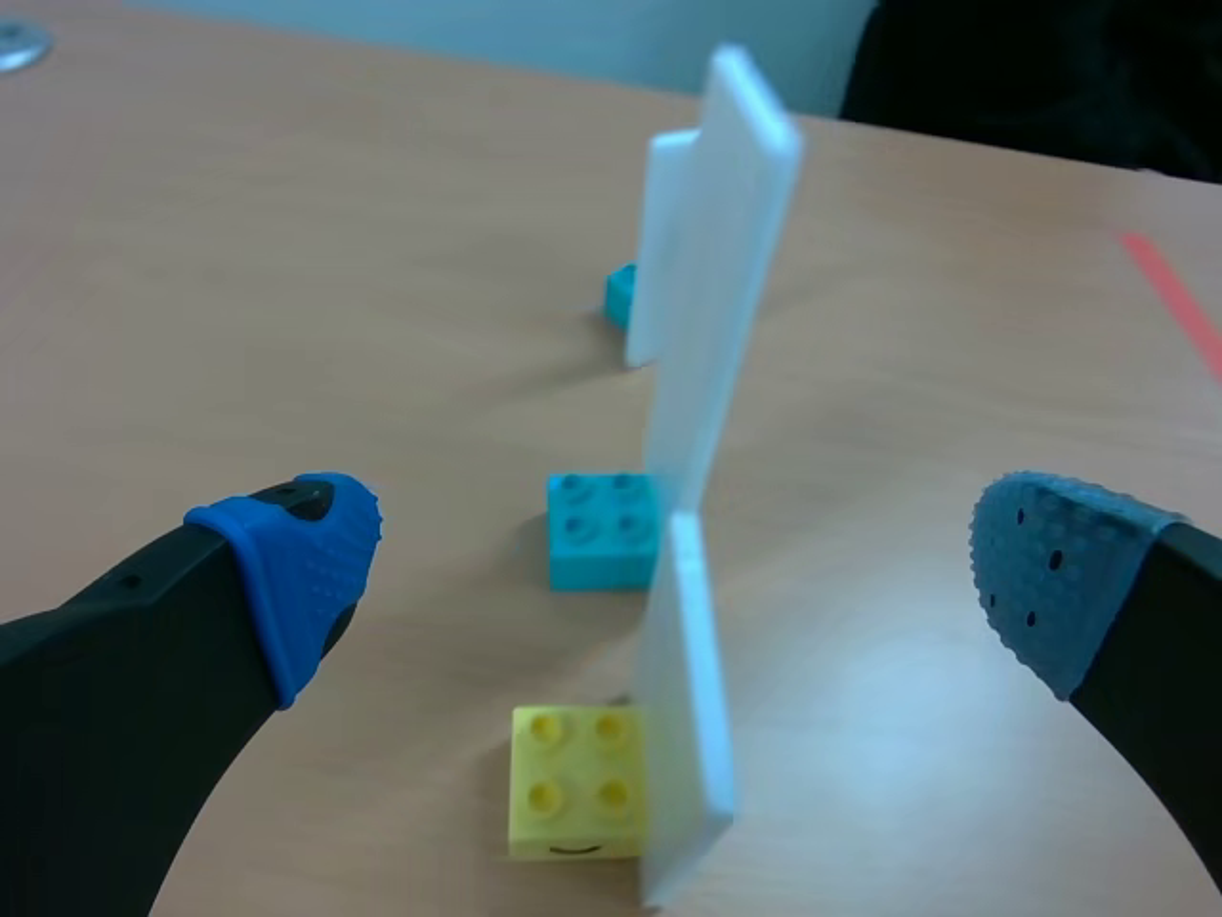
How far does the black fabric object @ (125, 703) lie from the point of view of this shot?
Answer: about 6.8 cm
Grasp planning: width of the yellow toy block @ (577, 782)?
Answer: about 3.1 cm
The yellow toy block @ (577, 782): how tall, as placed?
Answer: about 2.6 cm
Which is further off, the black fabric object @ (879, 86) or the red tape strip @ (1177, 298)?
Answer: the black fabric object
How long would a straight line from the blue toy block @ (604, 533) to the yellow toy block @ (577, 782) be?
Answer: about 7.3 cm
